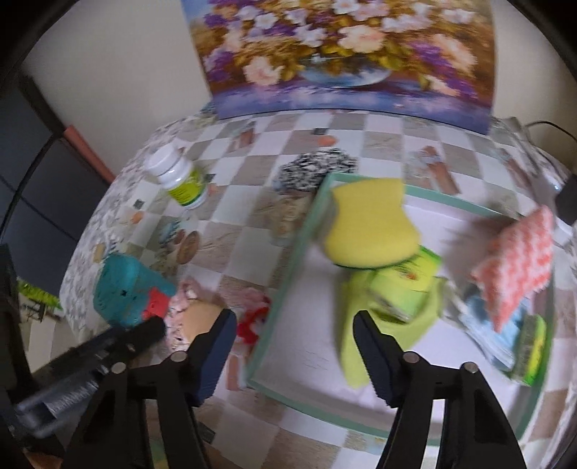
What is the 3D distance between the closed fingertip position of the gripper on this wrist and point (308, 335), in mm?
77

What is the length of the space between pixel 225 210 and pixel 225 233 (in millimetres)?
41

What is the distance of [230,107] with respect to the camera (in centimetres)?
41.5

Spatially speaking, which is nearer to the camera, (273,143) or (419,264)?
(419,264)

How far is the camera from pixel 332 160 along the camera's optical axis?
0.796ft

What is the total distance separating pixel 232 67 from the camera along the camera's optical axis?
0.33m

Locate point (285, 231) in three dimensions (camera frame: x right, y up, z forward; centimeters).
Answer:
(-0.9, 2.6, 25.4)

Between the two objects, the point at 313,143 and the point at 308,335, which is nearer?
the point at 308,335

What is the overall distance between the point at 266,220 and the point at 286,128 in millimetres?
201

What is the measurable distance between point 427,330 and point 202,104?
2.366 feet

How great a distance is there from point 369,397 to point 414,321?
76mm

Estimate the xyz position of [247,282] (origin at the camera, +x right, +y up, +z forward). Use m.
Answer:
(-0.050, -0.031, 0.239)

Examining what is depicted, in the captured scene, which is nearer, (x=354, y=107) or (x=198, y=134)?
(x=354, y=107)

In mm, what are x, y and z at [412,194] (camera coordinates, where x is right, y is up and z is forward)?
(129, 64, 208)

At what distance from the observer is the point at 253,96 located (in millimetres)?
378

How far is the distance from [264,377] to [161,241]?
0.26m

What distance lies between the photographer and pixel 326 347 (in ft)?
0.61

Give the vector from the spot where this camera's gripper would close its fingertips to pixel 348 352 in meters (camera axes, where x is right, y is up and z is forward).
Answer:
(0.043, -0.041, 0.030)

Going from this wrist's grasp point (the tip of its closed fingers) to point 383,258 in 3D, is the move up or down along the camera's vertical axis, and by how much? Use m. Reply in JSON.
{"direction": "up", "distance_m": 0.033}

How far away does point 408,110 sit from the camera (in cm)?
29.0

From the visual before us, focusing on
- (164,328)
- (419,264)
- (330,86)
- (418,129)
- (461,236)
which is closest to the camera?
(164,328)

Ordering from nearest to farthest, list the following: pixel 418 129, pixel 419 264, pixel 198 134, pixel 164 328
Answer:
1. pixel 164 328
2. pixel 419 264
3. pixel 418 129
4. pixel 198 134

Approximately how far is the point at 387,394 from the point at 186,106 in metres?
0.78

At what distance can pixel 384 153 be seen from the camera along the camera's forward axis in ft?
0.87

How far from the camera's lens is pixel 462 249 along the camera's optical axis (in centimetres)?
18.3

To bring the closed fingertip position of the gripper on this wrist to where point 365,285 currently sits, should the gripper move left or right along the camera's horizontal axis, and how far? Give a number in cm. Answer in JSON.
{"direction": "right", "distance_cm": 5.8}

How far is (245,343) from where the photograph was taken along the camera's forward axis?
20.9cm
